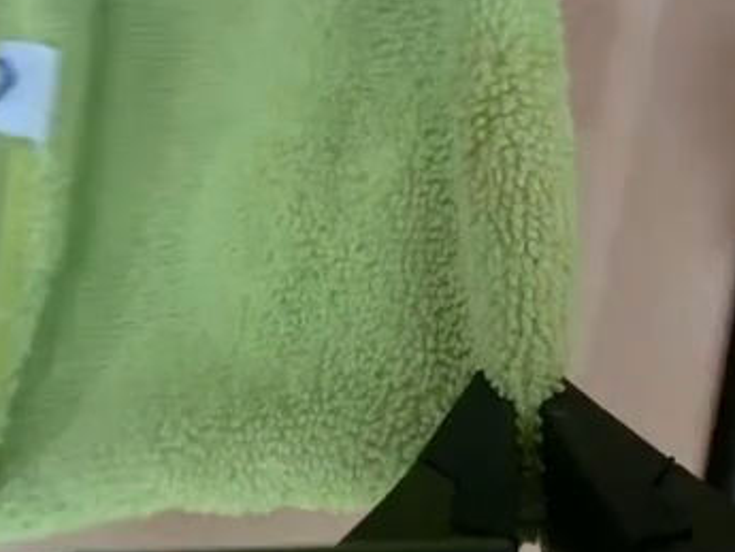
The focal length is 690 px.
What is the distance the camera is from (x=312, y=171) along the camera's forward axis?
16.3 cm

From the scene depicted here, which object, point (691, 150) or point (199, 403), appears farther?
point (691, 150)

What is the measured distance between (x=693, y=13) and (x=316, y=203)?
144mm

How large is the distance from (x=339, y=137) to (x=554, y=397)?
92 mm

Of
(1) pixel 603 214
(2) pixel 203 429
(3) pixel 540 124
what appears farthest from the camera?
(1) pixel 603 214

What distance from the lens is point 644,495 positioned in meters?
0.063

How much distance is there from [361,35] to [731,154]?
0.128 meters

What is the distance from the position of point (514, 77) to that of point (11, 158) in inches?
4.38

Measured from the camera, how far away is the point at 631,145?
20.3 cm

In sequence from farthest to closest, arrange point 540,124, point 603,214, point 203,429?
point 603,214
point 203,429
point 540,124

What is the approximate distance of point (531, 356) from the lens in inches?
4.02

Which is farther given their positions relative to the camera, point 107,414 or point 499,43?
point 107,414

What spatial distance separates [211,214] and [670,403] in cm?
14.1

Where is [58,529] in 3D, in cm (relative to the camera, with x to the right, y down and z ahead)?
(-6.5, 5.4, 15.6)

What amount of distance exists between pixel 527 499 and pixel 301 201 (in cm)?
9.4

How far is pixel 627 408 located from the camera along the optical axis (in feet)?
0.640

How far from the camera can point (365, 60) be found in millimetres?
163

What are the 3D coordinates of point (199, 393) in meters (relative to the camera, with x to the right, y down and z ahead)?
(-0.036, 0.026, 0.158)

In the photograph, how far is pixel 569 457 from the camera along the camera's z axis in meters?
0.076

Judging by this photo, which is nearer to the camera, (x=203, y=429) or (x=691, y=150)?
(x=203, y=429)

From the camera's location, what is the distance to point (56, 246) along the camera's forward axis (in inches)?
6.41

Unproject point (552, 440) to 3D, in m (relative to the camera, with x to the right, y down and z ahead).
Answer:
(0.023, 0.020, 0.082)

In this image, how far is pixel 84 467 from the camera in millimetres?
156
